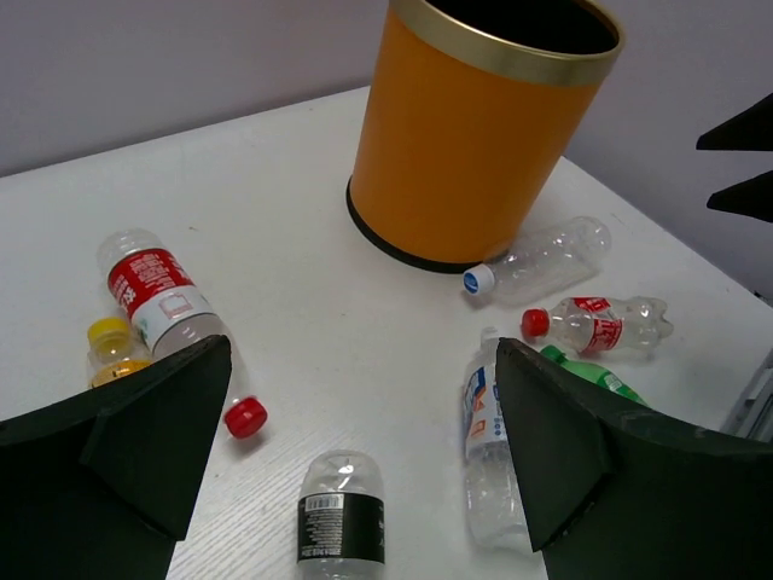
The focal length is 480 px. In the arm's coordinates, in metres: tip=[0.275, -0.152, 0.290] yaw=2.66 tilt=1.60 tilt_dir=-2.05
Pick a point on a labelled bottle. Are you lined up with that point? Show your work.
Labelled bottle: at (342, 489)
Where the gripper would land if it went straight down: (299, 539)
Gap right in the image ~ 0.026 m
Gap up in the image ~ 0.030 m
Image right, in the arm's axes = (cos(yaw), sin(yaw)) = (cos(2.66), sin(2.66)) = (-0.886, 0.463)
Image up, in the arm's axes = (-sin(yaw), cos(yaw)) = (-0.463, -0.886)
Move = gap right * image right + gap up * image up = 0.026 * (-0.886, 0.463) + 0.030 * (-0.463, -0.886) = (-0.037, -0.015) m
New position = tip + move = (0.275, -0.152) + (-0.037, -0.015) = (0.238, -0.167) m
Distance to move = sqrt((-0.037)**2 + (-0.015)**2) = 0.040 m
Lined up (within 0.02 m)? 0.040 >= 0.02, so no
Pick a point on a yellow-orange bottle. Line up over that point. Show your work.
Yellow-orange bottle: at (118, 355)
Where the gripper would land if it went straight down: (299, 539)
Gap right in the image ~ -0.161 m
Gap up in the image ~ 0.127 m
Image right, in the arm's axes = (cos(yaw), sin(yaw)) = (cos(2.66), sin(2.66)) = (-0.886, 0.463)
Image up, in the arm's axes = (-sin(yaw), cos(yaw)) = (-0.463, -0.886)
Move = gap right * image right + gap up * image up = -0.161 * (-0.886, 0.463) + 0.127 * (-0.463, -0.886) = (0.084, -0.187) m
New position = tip + move = (0.275, -0.152) + (0.084, -0.187) = (0.359, -0.339) m
Distance to move = sqrt(0.084**2 + (-0.187)**2) = 0.205 m
Already lined up (within 0.02 m)? 0.205 >= 0.02, so no
